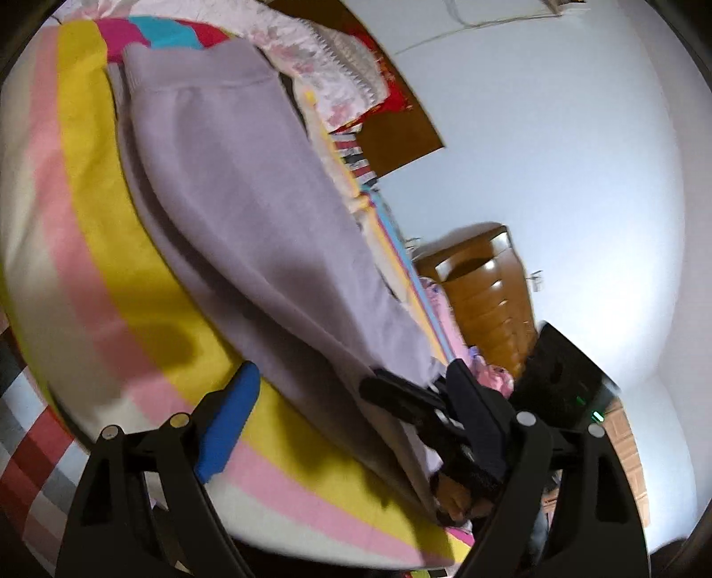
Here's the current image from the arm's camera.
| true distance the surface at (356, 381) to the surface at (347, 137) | 140 cm |
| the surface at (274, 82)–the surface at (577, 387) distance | 33 cm |
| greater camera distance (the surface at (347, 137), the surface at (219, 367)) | The surface at (347, 137) |
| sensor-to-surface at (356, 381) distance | 15 cm |
